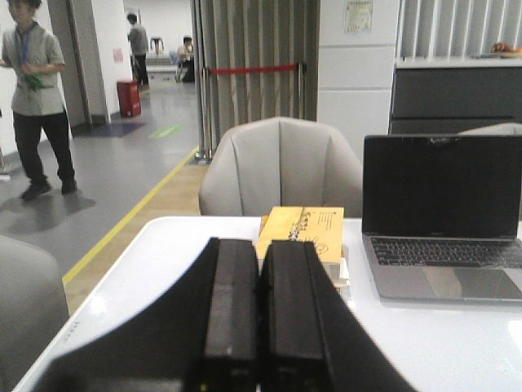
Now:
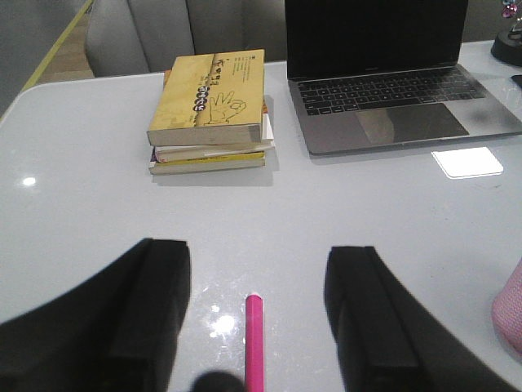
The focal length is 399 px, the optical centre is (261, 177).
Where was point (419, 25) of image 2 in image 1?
[478, 203]
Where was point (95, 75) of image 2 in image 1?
[201, 214]
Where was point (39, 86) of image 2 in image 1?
[163, 218]
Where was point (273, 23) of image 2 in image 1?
[350, 189]
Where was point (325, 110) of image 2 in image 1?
[394, 262]
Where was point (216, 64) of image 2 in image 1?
[304, 215]
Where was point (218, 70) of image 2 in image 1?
[306, 220]
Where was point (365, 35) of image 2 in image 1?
[430, 206]
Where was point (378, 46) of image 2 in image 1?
[441, 215]
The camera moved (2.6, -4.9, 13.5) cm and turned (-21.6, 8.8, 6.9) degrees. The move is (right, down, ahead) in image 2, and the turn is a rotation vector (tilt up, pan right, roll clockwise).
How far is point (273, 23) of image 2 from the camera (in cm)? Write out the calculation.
Same point in image 1: (350, 189)
Lens distortion: small
With the camera's turn undone = (350, 189) rotated by (21.6, -8.8, -6.9) degrees = (282, 26)
Parallax in x = 282 - 273 = 9 px, too small to triangulate
Estimated depth ≈ 91.0 cm
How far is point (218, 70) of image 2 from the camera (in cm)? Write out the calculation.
Same point in image 1: (306, 220)
Lens distortion: small
With the camera's turn undone = (306, 220) rotated by (21.6, -8.8, -6.9) degrees = (240, 65)
Parallax in x = 240 - 218 = 22 px
Pixels from centre = 240 - 261 = -21 px
Depth = (focal length · move right - pixels from centre · move ahead) / parallax = (399 · 2.6 - (-21) · 13.5) / 22 = (1037.4 - (-283.5)) / 22 = 1320.9 / 22 = 60.0 cm
